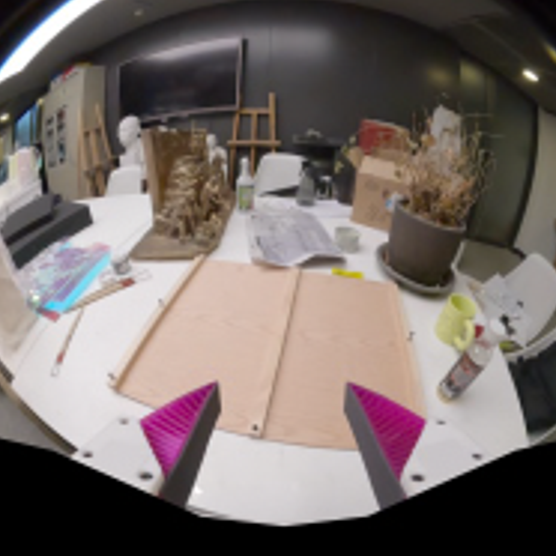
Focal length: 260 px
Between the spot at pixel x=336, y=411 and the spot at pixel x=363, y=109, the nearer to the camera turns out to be the spot at pixel x=336, y=411.
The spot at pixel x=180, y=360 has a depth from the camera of 455 millimetres.
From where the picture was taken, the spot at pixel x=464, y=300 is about 501 millimetres away.
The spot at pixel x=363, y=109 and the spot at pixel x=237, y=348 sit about 2571 millimetres from each other.
